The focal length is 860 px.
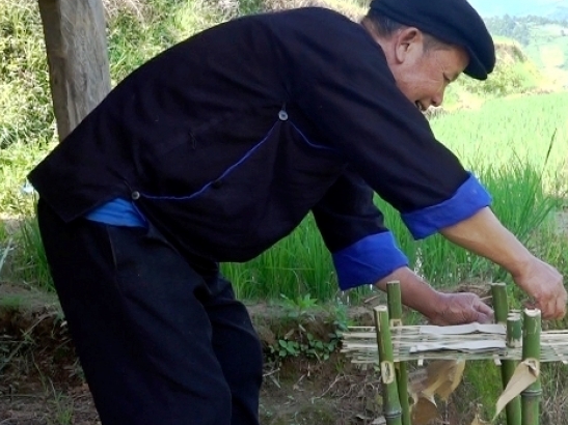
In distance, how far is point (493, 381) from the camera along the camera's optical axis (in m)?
2.76

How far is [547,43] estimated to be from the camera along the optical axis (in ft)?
176

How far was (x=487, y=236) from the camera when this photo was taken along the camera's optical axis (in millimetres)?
1307

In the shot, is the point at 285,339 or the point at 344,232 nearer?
the point at 344,232

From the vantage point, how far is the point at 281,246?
3018mm

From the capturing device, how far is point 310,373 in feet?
8.74

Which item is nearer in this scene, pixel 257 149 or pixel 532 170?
pixel 257 149

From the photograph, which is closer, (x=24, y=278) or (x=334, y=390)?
(x=334, y=390)

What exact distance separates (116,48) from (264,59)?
21.5ft

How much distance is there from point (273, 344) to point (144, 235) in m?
1.26

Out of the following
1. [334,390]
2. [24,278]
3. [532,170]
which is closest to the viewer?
[334,390]

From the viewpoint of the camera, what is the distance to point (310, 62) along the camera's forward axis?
137 cm

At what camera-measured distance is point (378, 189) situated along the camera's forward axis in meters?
1.31

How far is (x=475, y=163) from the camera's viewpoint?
4.69 meters

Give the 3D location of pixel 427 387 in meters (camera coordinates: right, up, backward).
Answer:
(0.26, -0.32, -1.54)

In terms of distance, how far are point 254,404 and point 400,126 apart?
77 centimetres

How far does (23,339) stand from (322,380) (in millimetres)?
1030

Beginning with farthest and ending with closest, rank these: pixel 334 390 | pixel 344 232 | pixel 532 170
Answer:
pixel 532 170 → pixel 334 390 → pixel 344 232

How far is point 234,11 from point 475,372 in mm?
7306

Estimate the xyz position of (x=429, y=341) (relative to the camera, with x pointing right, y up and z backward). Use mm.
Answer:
(233, -208, -1354)

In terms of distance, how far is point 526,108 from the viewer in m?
9.18

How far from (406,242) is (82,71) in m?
1.26

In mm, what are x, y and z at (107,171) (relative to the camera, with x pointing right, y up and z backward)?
(-293, 68, -1489)
